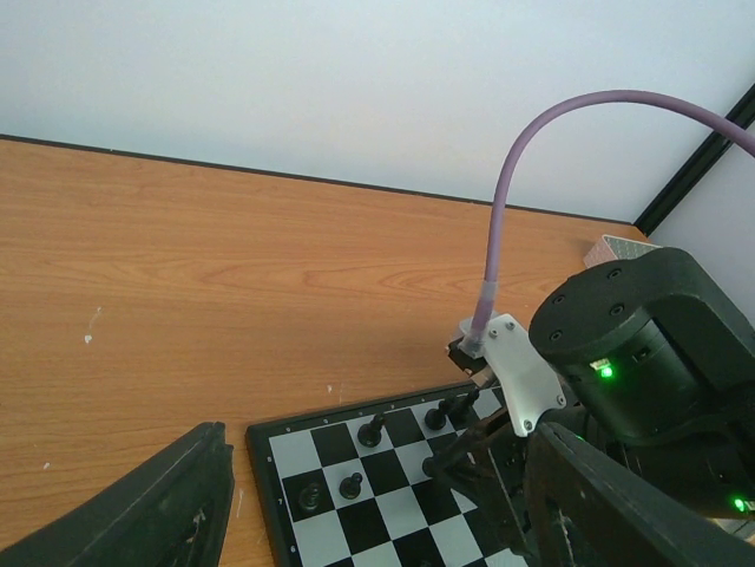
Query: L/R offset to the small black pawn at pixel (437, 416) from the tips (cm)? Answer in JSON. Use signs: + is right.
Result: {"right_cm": 5.0}
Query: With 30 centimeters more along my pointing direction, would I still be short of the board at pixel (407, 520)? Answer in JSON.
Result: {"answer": false}
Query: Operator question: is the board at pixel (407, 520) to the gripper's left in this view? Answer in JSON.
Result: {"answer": false}
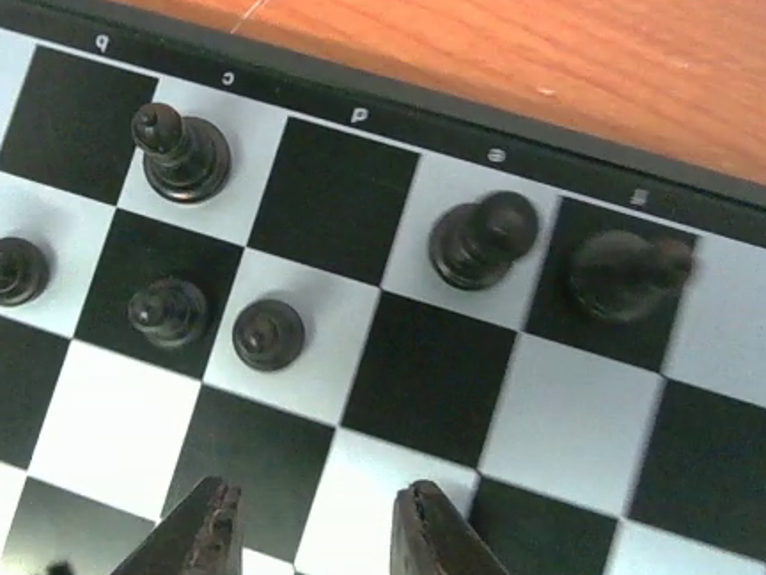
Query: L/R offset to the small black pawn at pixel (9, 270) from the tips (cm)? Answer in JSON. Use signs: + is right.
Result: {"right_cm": -6.8}
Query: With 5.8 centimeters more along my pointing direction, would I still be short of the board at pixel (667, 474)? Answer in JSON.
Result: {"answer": false}
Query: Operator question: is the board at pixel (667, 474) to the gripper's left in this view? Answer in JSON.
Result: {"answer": false}
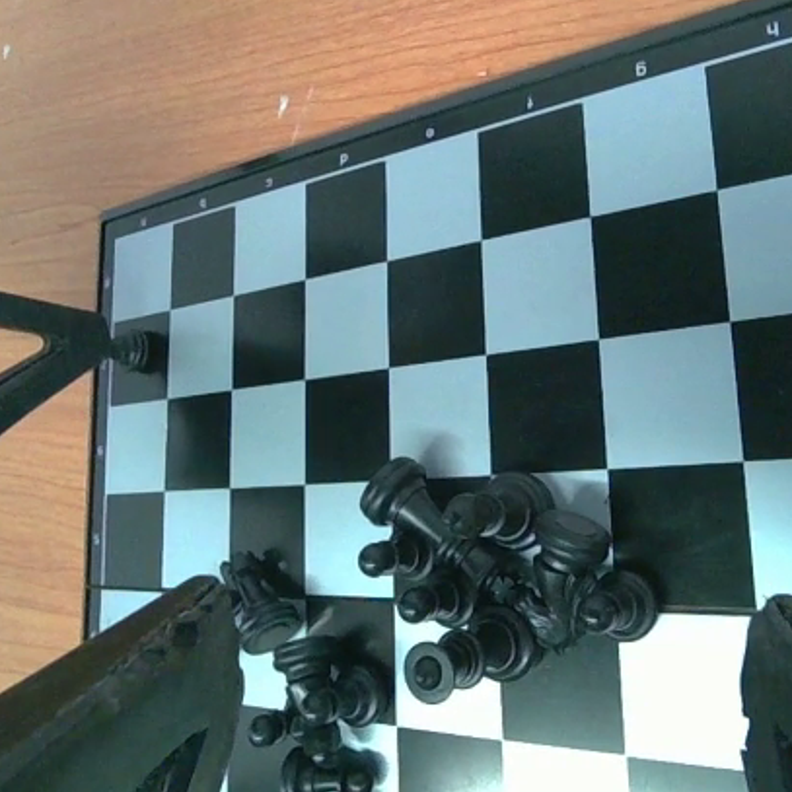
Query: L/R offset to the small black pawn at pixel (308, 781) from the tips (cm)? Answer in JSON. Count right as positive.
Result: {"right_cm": -4.9}
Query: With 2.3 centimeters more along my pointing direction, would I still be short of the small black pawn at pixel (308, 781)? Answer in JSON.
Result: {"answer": true}
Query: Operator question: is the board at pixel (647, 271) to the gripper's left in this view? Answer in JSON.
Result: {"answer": false}
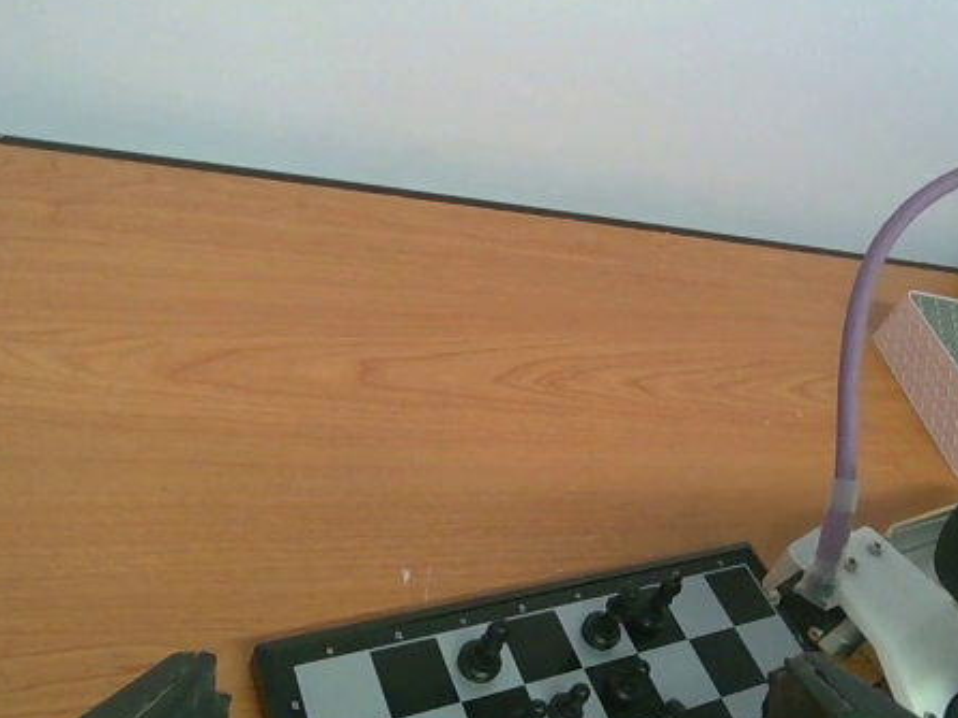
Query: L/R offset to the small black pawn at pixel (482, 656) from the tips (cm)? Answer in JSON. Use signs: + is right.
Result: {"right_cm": -0.6}
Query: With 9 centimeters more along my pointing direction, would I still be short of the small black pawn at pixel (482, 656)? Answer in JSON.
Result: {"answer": true}
